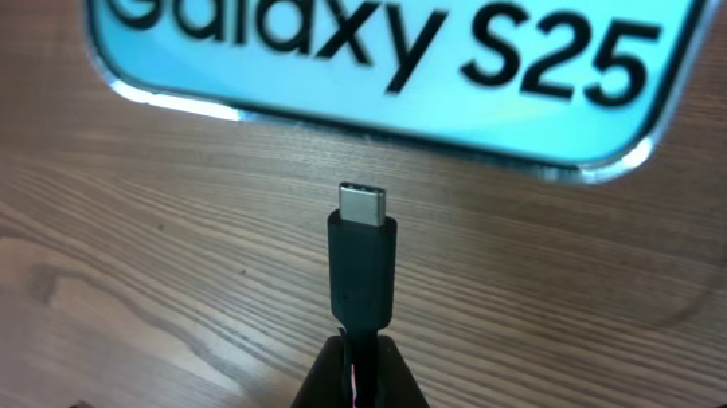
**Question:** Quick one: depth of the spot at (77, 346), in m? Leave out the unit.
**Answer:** 0.449

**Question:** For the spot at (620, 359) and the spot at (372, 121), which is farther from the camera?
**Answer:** spot at (372, 121)

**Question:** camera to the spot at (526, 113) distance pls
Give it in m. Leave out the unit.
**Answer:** 0.291

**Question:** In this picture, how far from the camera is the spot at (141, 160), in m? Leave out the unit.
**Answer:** 0.428

